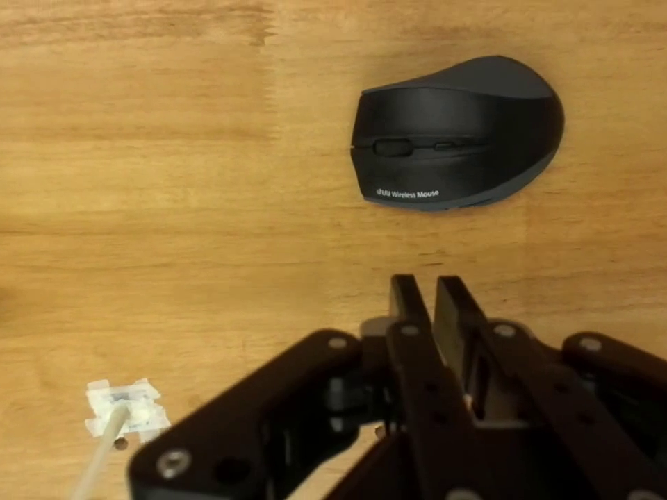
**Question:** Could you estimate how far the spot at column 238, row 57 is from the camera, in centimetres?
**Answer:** 24.6

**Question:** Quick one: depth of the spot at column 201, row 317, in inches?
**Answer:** 11.3

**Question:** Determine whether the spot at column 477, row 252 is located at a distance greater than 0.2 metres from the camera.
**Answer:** yep

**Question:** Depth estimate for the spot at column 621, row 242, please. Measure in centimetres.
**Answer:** 28.1

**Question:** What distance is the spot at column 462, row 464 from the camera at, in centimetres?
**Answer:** 7.5

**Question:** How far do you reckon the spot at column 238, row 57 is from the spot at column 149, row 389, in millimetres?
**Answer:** 194

